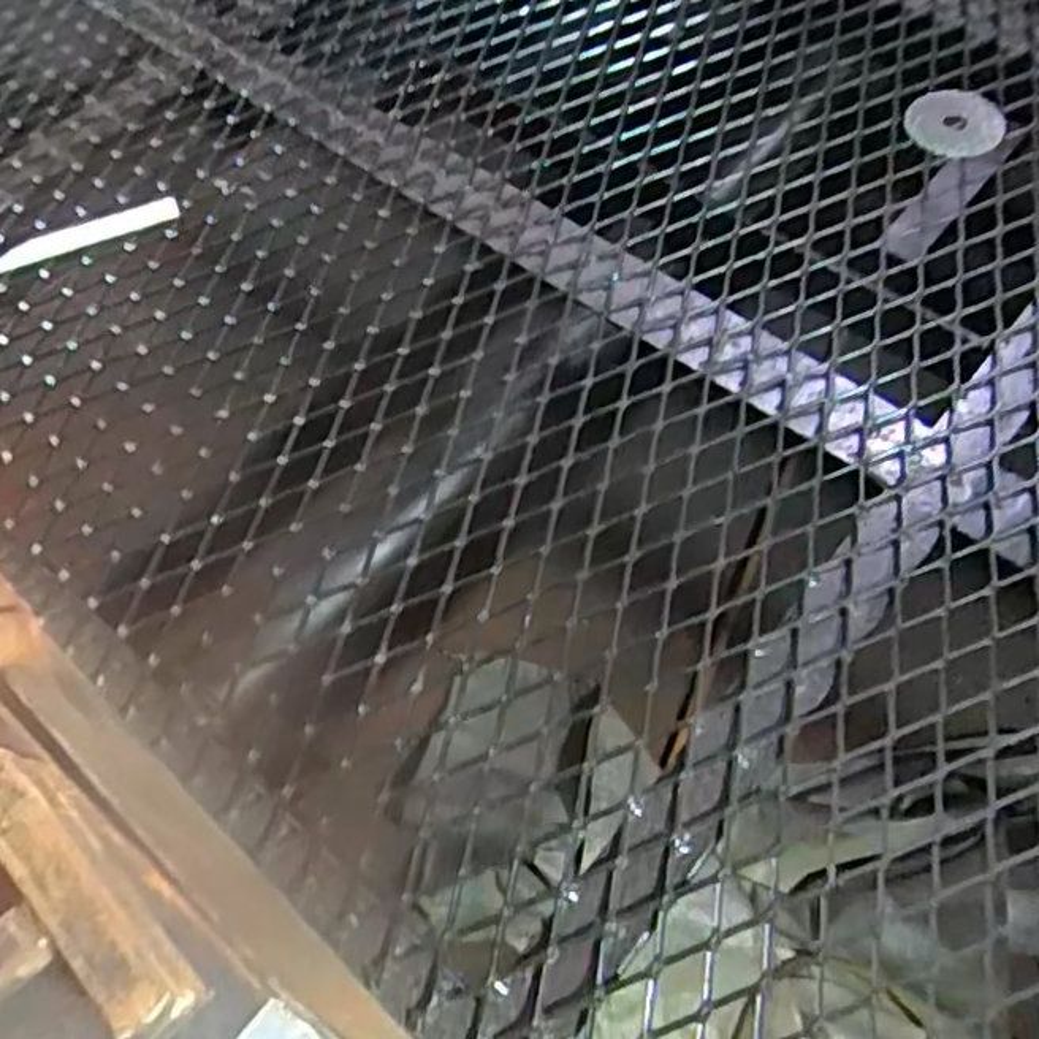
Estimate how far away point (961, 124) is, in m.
0.651
